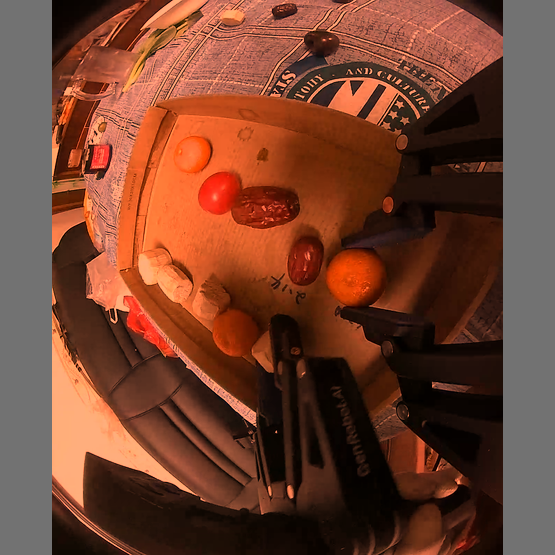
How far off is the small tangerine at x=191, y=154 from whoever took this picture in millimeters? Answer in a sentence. The depth is 134 mm.
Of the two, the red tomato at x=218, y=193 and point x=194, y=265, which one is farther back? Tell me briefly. Point x=194, y=265.
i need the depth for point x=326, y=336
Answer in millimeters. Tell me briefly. 148 mm.
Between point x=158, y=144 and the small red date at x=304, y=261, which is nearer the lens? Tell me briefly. The small red date at x=304, y=261, it seems.
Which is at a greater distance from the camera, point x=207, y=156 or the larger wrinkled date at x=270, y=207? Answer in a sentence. The farther one is point x=207, y=156.
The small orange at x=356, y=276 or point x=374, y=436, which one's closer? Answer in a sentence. Point x=374, y=436 is closer.
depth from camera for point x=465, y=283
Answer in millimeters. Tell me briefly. Somewhere near 88 mm.
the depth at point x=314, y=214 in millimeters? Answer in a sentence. It's 132 mm away.
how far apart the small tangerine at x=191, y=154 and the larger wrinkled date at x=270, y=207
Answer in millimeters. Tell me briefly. About 89 mm.
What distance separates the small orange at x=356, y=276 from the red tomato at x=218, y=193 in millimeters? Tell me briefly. Roughly 102 mm in a straight line.
